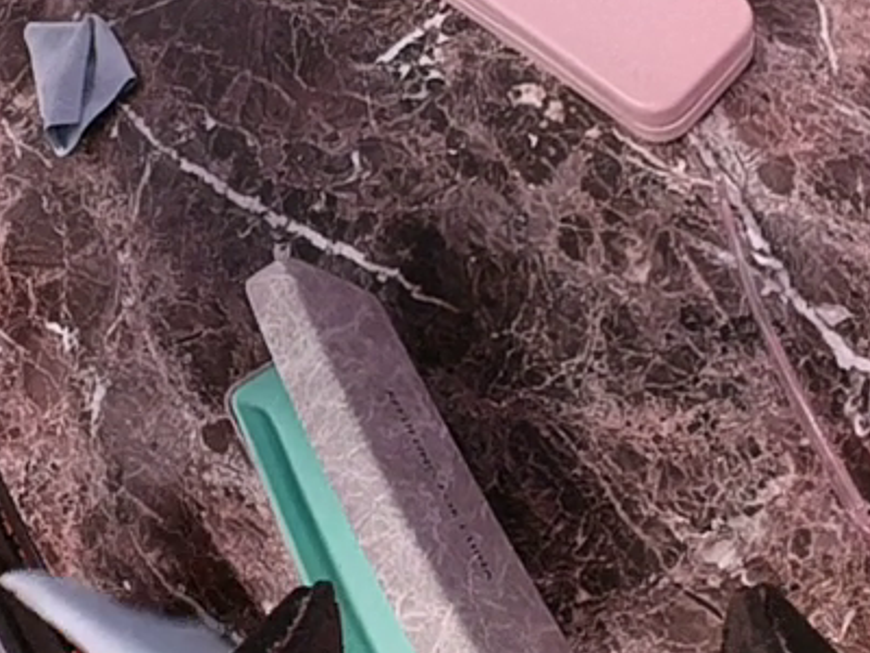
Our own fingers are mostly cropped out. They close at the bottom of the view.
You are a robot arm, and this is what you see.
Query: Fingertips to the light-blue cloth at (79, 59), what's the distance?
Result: 16.9 inches
